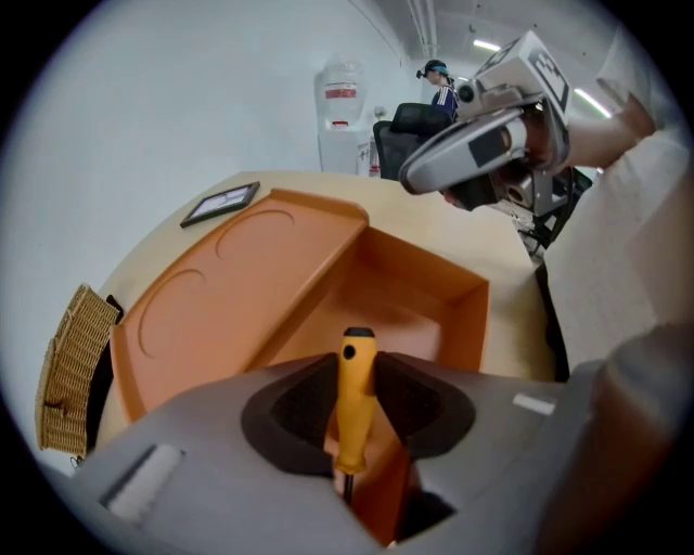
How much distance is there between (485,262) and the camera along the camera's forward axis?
0.715 feet

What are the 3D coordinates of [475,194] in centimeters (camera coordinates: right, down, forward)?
(12.5, -8.2, 12.9)

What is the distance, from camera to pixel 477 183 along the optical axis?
0.121 m

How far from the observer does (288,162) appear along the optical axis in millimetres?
823

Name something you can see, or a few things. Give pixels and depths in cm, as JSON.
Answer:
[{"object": "screwdriver", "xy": [355, 385], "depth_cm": 9.2}]

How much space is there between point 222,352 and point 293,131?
3.758 ft

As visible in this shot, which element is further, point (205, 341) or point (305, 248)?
point (305, 248)

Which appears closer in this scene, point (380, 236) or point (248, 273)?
point (248, 273)

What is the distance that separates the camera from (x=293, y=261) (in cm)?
12.3

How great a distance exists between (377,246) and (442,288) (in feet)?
0.264

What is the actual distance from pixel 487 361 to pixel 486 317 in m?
0.077

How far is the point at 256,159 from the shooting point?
63.3 centimetres

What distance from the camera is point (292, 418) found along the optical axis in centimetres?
4.9

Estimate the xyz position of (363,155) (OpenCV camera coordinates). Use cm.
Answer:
(10.6, -91.6, 106.5)

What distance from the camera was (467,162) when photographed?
0.079 meters

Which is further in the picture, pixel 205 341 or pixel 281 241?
pixel 281 241

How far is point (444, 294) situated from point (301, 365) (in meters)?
0.151

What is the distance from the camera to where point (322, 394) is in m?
0.076
